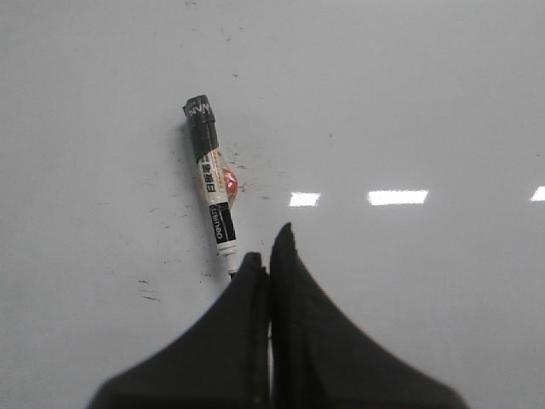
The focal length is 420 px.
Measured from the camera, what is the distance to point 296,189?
327 millimetres

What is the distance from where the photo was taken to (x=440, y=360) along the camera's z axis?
0.32 metres

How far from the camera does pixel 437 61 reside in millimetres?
343

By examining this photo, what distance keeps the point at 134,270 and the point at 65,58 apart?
0.578ft

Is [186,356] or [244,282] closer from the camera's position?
[186,356]

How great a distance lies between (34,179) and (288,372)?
0.31 m

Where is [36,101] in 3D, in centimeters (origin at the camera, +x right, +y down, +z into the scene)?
(-18.5, -6.6, 32.9)

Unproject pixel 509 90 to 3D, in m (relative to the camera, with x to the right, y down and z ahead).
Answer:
(0.191, -0.077, 0.340)

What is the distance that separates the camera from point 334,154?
332 mm

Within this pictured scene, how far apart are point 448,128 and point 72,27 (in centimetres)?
31.1

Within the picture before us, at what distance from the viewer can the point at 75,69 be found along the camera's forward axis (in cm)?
33.3

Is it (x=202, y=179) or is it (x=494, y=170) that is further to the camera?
(x=494, y=170)

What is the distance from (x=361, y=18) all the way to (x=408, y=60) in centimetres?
5.2

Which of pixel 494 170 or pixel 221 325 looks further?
pixel 494 170

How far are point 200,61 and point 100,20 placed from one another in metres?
0.09

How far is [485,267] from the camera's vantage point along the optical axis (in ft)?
1.07

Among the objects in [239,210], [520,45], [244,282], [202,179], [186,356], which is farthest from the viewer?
[520,45]

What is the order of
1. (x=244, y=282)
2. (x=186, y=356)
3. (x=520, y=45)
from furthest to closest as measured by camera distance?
(x=520, y=45), (x=244, y=282), (x=186, y=356)

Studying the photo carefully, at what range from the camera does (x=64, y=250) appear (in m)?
0.32

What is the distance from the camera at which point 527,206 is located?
1.090ft

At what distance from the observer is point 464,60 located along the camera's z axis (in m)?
0.34

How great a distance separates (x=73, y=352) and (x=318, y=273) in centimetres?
19.1

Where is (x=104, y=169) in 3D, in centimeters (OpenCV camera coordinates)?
(-13.1, -1.2, 32.5)
